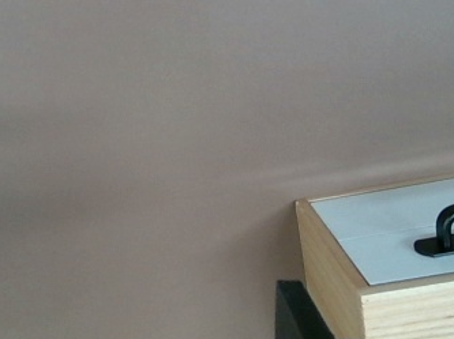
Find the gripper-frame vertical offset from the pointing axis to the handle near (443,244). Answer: 8 cm down
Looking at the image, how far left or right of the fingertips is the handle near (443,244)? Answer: 24 cm to the right
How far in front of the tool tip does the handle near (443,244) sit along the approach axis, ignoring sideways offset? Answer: approx. 25 cm
